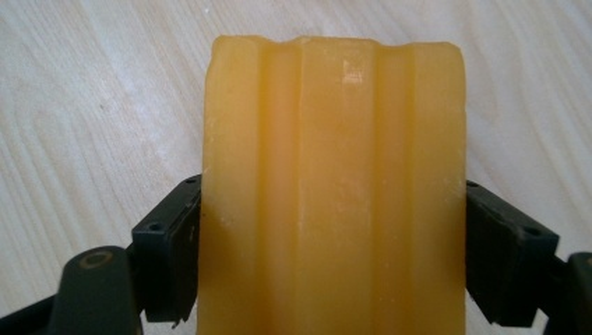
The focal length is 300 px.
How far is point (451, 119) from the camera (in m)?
0.078
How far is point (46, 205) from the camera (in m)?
0.122
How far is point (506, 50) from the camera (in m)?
0.132
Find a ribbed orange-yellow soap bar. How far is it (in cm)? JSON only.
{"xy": [331, 239], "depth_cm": 7.5}
